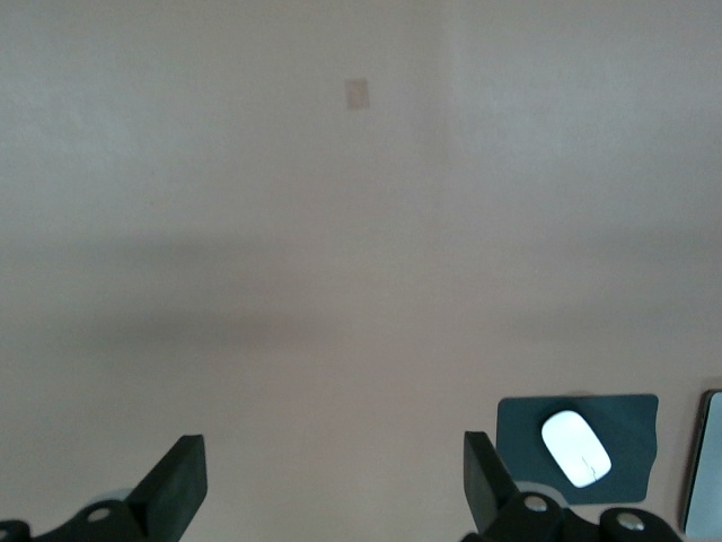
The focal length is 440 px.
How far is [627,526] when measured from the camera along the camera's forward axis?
93mm

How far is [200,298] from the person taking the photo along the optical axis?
1.650ft

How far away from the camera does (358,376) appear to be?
53.0cm

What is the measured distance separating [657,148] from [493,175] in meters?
0.184

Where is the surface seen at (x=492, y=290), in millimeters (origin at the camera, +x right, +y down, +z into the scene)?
(149, 17, 510)

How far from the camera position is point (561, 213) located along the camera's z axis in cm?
49.2

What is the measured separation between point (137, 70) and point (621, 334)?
620 mm

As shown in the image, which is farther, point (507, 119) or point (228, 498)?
point (228, 498)

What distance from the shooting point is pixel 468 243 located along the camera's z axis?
0.497 m

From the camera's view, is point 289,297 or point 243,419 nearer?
point 289,297

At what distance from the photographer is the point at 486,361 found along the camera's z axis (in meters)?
0.531

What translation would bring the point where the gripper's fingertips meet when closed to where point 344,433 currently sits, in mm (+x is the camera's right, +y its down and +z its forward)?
(-15, 135, 383)

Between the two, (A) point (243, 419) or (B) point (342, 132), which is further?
(A) point (243, 419)

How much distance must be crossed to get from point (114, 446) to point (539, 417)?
0.535 m

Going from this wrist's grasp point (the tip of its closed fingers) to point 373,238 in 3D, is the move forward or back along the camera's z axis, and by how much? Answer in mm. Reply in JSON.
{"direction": "forward", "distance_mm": 328}

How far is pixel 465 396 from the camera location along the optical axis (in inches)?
21.28

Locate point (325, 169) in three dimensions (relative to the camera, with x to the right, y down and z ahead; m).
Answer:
(-0.042, -0.115, 0.474)

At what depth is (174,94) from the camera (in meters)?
0.452

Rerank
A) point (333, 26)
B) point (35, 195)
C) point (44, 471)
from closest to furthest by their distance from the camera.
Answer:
point (333, 26) → point (35, 195) → point (44, 471)

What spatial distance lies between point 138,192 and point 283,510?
43.5cm

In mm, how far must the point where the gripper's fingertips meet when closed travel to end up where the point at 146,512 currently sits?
70

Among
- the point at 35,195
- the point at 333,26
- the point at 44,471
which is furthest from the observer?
the point at 44,471

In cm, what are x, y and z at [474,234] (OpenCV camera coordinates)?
(12.4, -4.7, 49.5)

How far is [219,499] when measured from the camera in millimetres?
564

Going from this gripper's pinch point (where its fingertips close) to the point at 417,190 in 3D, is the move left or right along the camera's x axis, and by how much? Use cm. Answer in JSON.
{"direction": "right", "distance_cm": 6.9}

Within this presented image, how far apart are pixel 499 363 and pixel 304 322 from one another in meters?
0.241

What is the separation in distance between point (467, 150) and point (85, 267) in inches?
17.57
